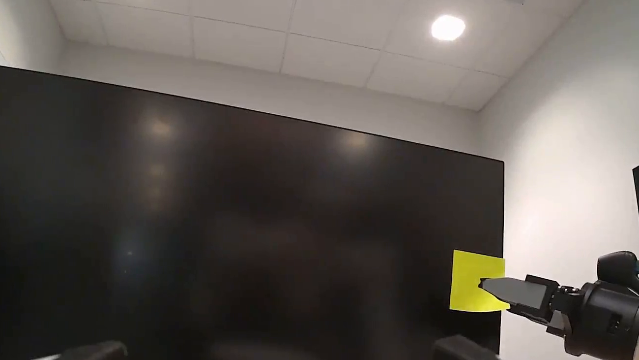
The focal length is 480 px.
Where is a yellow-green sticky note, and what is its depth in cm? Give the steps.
Position in the image: (470, 269)
Edges: (478, 312), (482, 254)
Size in pixels = sqrt((482 - 478)^2 + (312 - 254)^2) = 58 px
True size: about 7.4 cm
Depth = focal length * true size / size in pixels = 480 * 7.4 / 58 = 61.2 cm
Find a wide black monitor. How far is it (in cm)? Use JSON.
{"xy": [25, 214], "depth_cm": 51.0}
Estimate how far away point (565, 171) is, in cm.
235.8
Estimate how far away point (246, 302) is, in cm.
53.9
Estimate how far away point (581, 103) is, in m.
2.278
